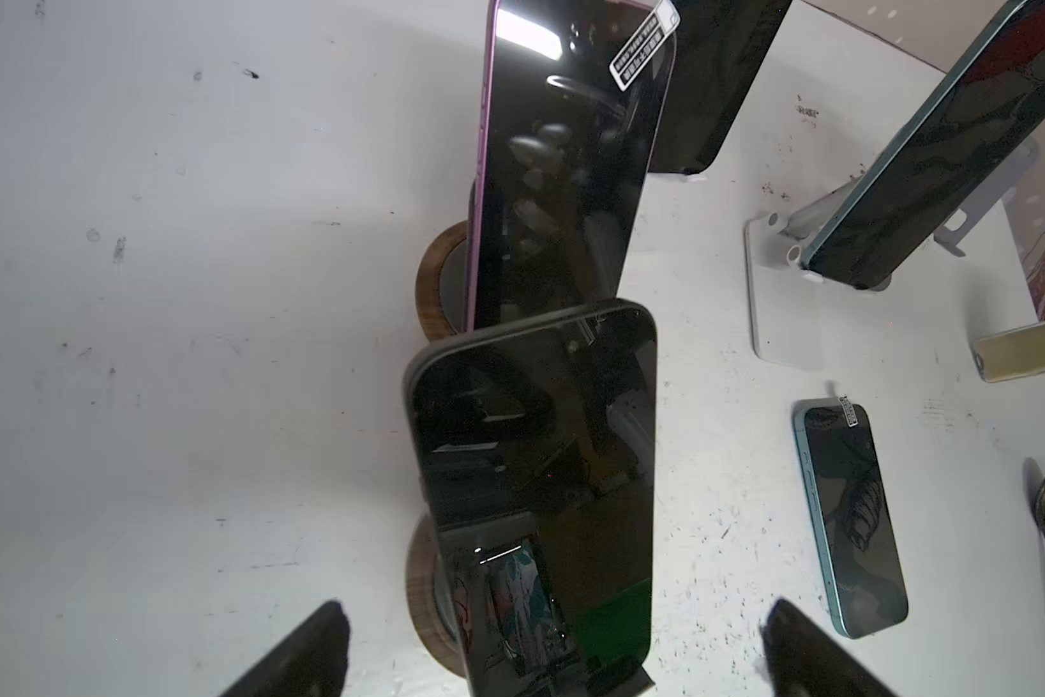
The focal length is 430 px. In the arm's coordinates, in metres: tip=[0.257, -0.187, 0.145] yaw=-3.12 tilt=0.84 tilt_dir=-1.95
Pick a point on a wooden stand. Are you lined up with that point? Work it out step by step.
Wooden stand: at (423, 597)
Going straight down, the gripper lands at: (505, 591)
Gap right in the picture ≈ -0.010 m
Gap up in the picture ≈ -0.015 m
Picture right, in the arm's axes = (cos(yaw), sin(yaw)) = (cos(-3.12), sin(-3.12)) = (-1.000, -0.022)
Picture up, in the arm's axes = (-sin(yaw), cos(yaw)) = (0.022, -1.000)
Move = gap right × picture right + gap up × picture up = -0.010 × (-1.000, -0.022) + (-0.015) × (0.022, -1.000) = (0.010, 0.015) m
New position = tip + move = (0.257, -0.187) + (0.010, 0.015) = (0.267, -0.172) m
Length of the move = √(0.010² + 0.015²) = 0.018 m
Lined up (within 0.02 m)? 0.018 < 0.02, so yes
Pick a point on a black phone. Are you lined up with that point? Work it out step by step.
Black phone: at (533, 479)
Going straight down, the gripper lands at: (505, 591)
Gap right in the picture ≈ 0.002 m
Gap up in the picture ≈ 0.029 m
Picture right, in the arm's axes = (cos(yaw), sin(yaw)) = (cos(-3.12), sin(-3.12)) = (-1.000, -0.022)
Picture up, in the arm's axes = (-sin(yaw), cos(yaw)) = (0.022, -1.000)
Move = gap right × picture right + gap up × picture up = 0.002 × (-1.000, -0.022) + 0.029 × (0.022, -1.000) = (-0.001, -0.029) m
New position = tip + move = (0.257, -0.187) + (-0.001, -0.029) = (0.256, -0.216) m
Length of the move = √((-0.001)² + (-0.029)²) = 0.029 m
Lined up (within 0.02 m)? 0.029 ≥ 0.02, so no
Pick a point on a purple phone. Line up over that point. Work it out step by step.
Purple phone: at (560, 167)
Going straight down, the gripper lands at: (505, 591)
Gap right in the picture ≈ 0.015 m
Gap up in the picture ≈ 0.138 m
Picture right, in the arm's axes = (cos(yaw), sin(yaw)) = (cos(-3.12), sin(-3.12)) = (-1.000, -0.022)
Picture up, in the arm's axes = (-sin(yaw), cos(yaw)) = (0.022, -1.000)
Move = gap right × picture right + gap up × picture up = 0.015 × (-1.000, -0.022) + 0.138 × (0.022, -1.000) = (-0.012, -0.138) m
New position = tip + move = (0.257, -0.187) + (-0.012, -0.138) = (0.245, -0.325) m
Length of the move = √((-0.012)² + (-0.138)²) = 0.139 m
Lined up before moving (within 0.02 m)? 0.139 ≥ 0.02, so no
